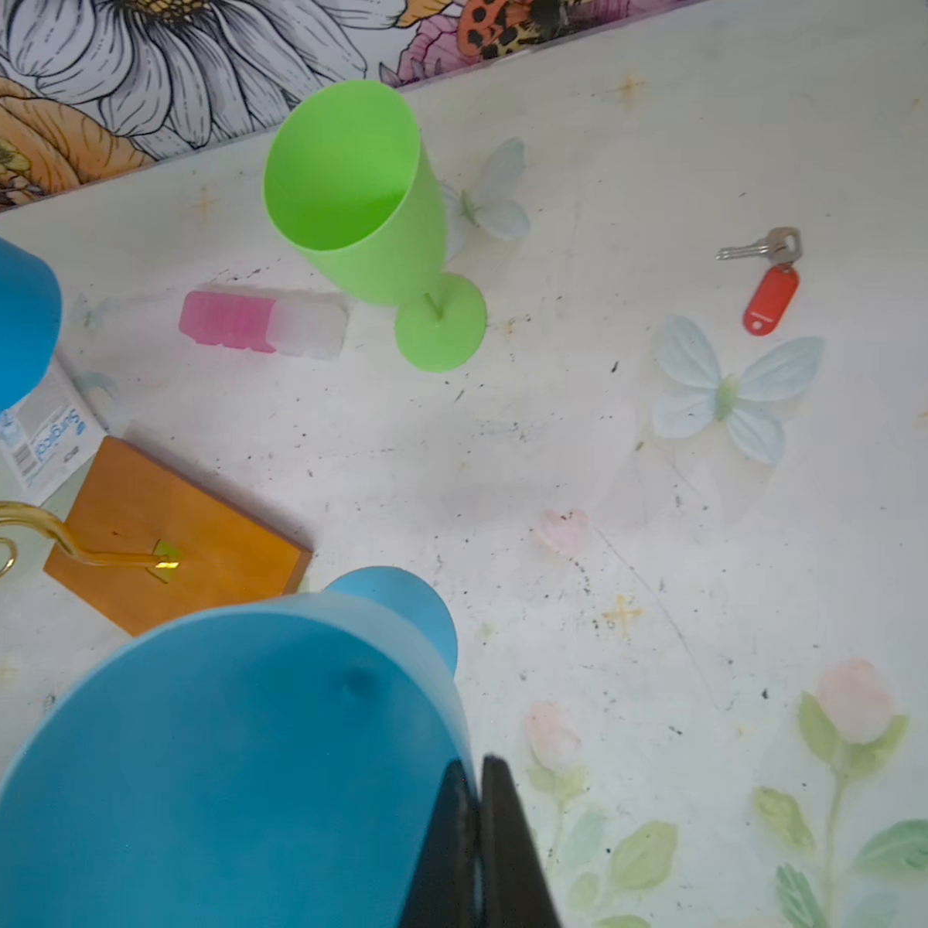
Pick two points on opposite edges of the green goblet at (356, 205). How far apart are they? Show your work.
True size: about 17.9 cm
Endpoints: (314, 94), (418, 367)
Size in the image = sqrt((418 - 314)^2 + (367 - 94)^2) = 292 px
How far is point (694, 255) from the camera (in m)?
0.363
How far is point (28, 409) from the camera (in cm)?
48.5
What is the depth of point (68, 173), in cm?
53.2
